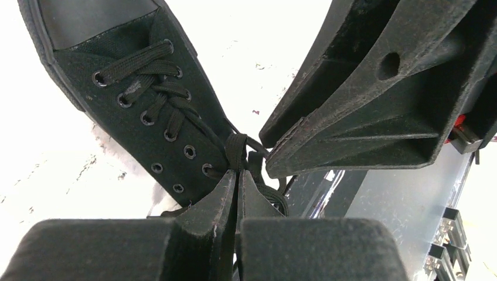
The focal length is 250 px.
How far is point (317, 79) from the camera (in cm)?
12.0
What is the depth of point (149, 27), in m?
0.15
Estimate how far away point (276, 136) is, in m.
0.15
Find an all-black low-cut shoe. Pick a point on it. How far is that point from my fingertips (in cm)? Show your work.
Where the fingertips would meet: at (238, 175), depth ≈ 14.9 cm
All-black low-cut shoe: at (114, 48), depth ≈ 14.1 cm
Ahead = object depth - fingertip depth = 14.1 - 14.9 = -0.8 cm
Right of the fingertips ≈ -6.9 cm
Down from the fingertips ≈ -7.2 cm
Distance = √(ahead² + right² + down²) = √((-0.8)² + (-6.9)² + (-7.2)²) = 10.0 cm
